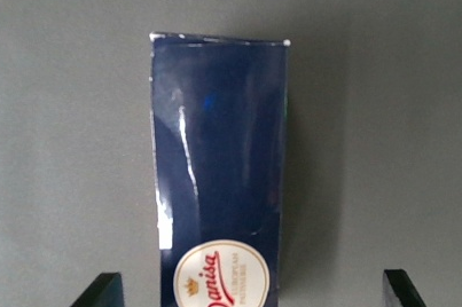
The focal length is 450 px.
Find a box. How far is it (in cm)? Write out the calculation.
Position in the image: (219, 180)
Endpoints: (157, 215), (280, 218)
Apparent span = √((280 - 157)² + (218 - 215)²) = 123 px
Physical span ≈ 3.8 cm
Depth = focal length × physical span / apparent span = 450 × 3.8 / 123 = 13.9 cm
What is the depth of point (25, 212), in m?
0.26
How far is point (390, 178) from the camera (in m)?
0.27
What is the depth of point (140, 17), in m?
0.24
